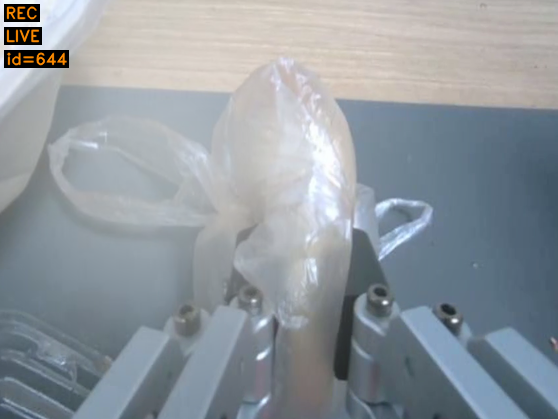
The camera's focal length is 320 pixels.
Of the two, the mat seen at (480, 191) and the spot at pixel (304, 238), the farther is the mat seen at (480, 191).
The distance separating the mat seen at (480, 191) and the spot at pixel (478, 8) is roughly 19.7 cm.
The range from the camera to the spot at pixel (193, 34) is 23.3 cm.
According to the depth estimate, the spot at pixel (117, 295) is 13.9 cm from the camera.
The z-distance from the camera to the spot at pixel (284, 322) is 9.2 cm.
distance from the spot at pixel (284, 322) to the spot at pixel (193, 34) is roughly 19.6 cm
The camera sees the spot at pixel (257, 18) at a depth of 25.3 cm.
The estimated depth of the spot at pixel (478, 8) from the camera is 31.4 cm.
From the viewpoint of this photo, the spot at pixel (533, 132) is 22.9 cm away.
